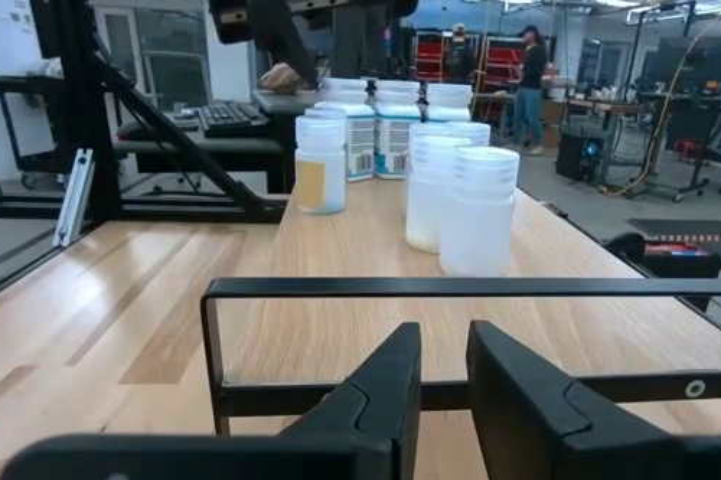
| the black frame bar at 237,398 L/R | left |
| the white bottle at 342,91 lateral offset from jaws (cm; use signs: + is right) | -6.5 |
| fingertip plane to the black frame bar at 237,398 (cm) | 3.4 |
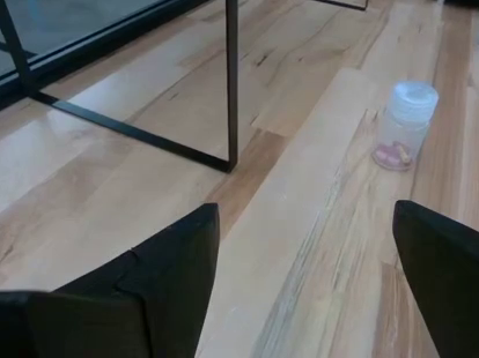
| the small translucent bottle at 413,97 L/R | right |
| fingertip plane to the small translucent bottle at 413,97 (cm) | 15.9 |
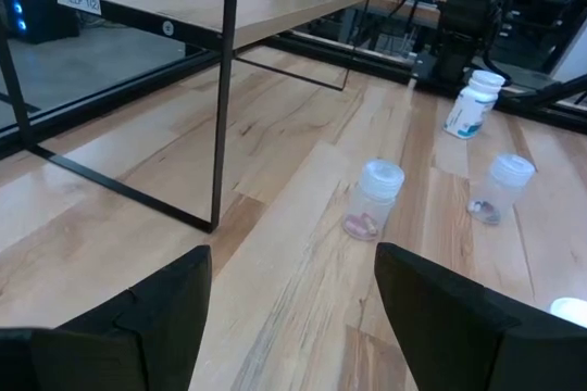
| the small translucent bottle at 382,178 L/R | right |
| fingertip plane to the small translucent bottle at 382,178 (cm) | 16.0 |
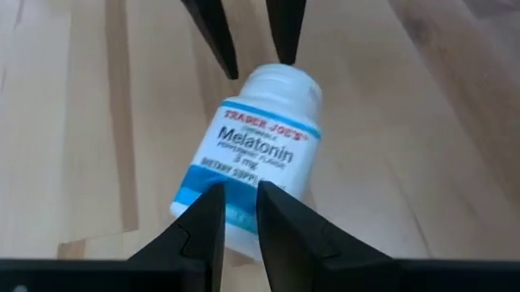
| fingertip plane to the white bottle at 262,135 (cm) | 3.0 |
